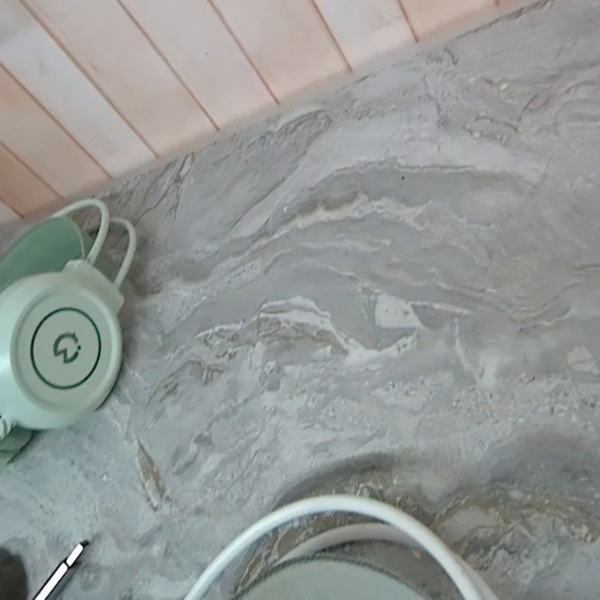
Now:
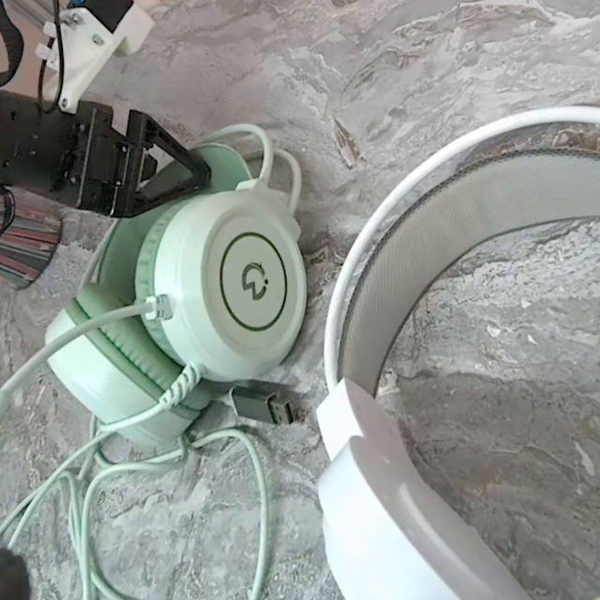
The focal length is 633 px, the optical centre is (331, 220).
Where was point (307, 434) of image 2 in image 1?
out of view
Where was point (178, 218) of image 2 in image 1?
moved
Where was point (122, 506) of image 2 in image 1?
out of view
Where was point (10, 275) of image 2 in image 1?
out of view
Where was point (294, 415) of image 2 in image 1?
out of view
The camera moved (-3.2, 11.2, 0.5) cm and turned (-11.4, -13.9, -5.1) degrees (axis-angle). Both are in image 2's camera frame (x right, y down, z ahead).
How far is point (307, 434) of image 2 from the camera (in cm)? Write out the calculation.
In image 1: out of view, so can't triangulate
Estimated depth ≈ 34.5 cm
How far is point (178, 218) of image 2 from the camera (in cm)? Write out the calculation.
In image 1: it moved, so can't triangulate
Estimated depth ≈ 34.9 cm
